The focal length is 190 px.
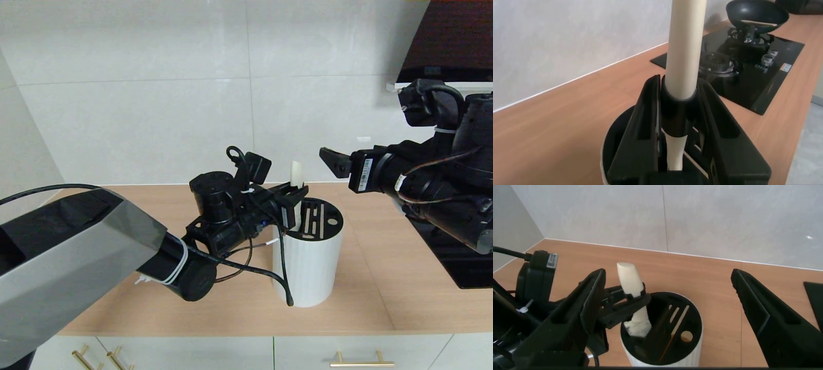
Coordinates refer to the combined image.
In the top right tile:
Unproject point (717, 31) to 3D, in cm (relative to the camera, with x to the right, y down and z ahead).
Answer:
(30.9, -31.8, 95.4)

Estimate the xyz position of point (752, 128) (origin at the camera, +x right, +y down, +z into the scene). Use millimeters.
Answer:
(233, 90, 455)

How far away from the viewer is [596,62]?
0.637 metres

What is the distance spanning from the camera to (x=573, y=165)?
355 mm

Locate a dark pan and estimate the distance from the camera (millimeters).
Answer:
[756, 10], 919 millimeters

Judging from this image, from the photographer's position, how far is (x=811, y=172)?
49.22 inches

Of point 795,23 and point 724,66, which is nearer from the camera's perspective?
point 724,66

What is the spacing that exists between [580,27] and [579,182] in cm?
41.6

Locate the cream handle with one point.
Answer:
(688,49)

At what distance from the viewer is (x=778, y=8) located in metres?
0.859

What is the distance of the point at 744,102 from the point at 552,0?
0.568 metres

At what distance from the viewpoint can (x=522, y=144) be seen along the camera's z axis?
0.387m

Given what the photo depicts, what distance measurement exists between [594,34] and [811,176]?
1580 millimetres

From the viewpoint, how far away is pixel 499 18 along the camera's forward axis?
403 millimetres

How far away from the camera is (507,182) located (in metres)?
0.324

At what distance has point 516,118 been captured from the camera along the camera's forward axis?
44.4 centimetres

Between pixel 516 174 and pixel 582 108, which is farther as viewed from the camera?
pixel 582 108

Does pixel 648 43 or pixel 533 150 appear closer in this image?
pixel 533 150

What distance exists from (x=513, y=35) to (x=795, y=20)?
1.495 m
